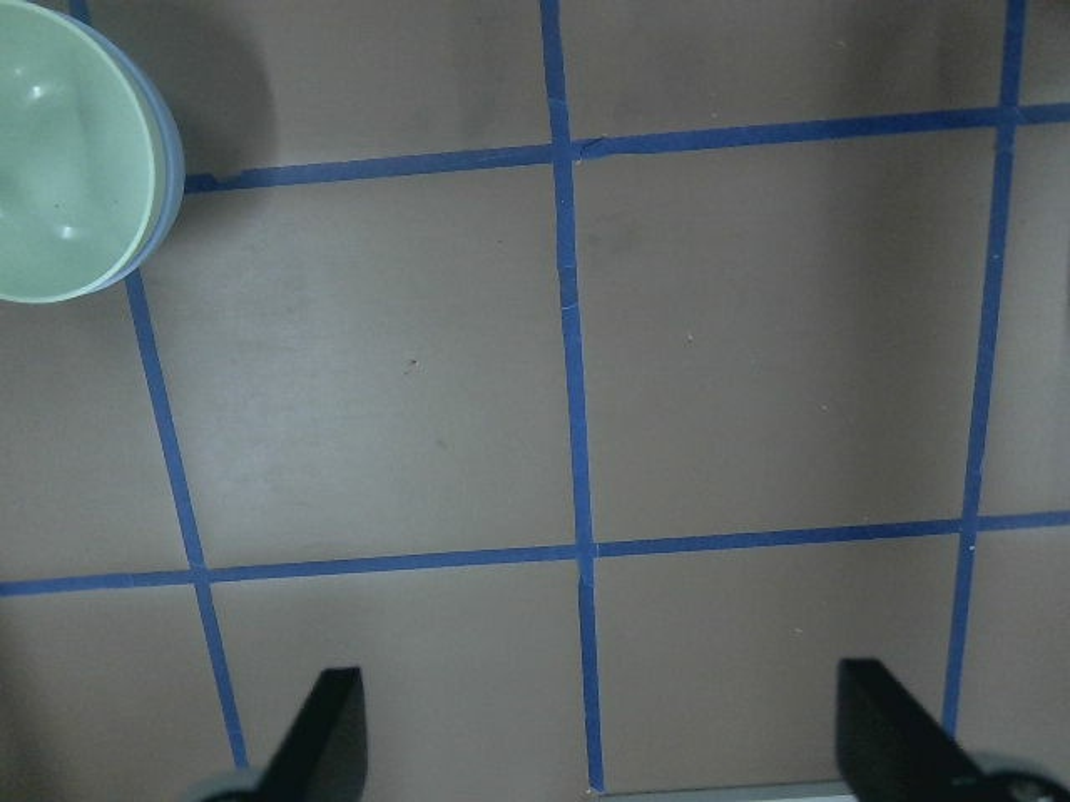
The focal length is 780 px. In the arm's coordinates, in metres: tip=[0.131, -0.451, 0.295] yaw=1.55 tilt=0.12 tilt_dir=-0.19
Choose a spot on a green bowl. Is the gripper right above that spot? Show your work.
Green bowl: pixel (84, 171)
Spot straight below the gripper: (568, 384)
Gap right in the picture ≈ -0.260 m
Gap up in the picture ≈ 0.127 m
Picture right, in the arm's axes = (cos(yaw), sin(yaw)) = (cos(1.55), sin(1.55)) = (0.021, 1.000)
Picture up, in the arm's axes = (-sin(yaw), cos(yaw)) = (-1.000, 0.021)
Move = gap right × picture right + gap up × picture up = -0.260 × (0.021, 1.000) + 0.127 × (-1.000, 0.021) = (-0.132, -0.257) m
Target = tip + move = (0.131, -0.451) + (-0.132, -0.257) = (-0.001, -0.708) m
Length of the move = √((-0.132)² + (-0.257)²) = 0.289 m
Lined up (within 0.02 m)? 0.289 ≥ 0.02, so no
